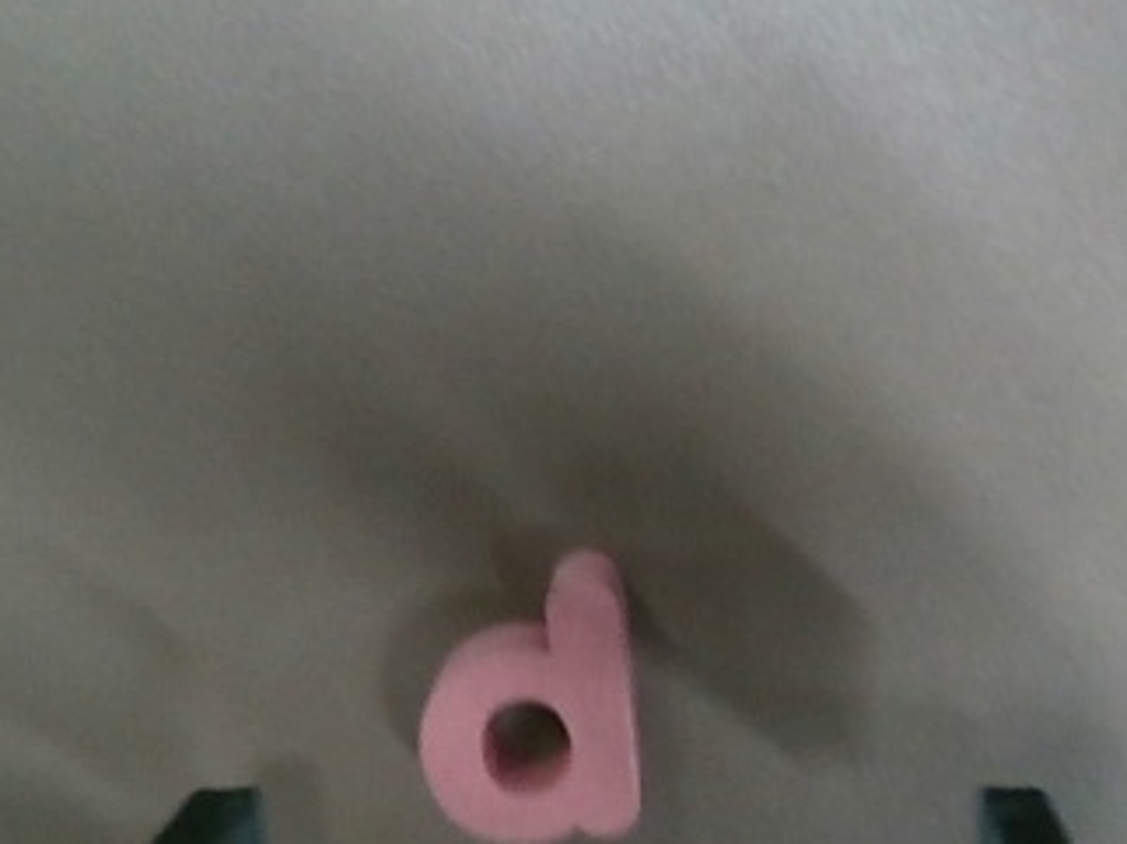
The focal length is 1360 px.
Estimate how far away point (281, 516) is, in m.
0.159
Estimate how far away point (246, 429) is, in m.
0.157
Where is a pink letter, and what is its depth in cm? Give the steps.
Location: (551, 684)
Edge pixels: (424, 708), (630, 693)
Apparent size = sqrt((630 - 424)**2 + (708 - 693)**2) = 207 px
True size ~ 2.4 cm
Distance = focal length * true size / apparent size = 1360 * 2.4 / 207 = 15.8 cm
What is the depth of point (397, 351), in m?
0.156
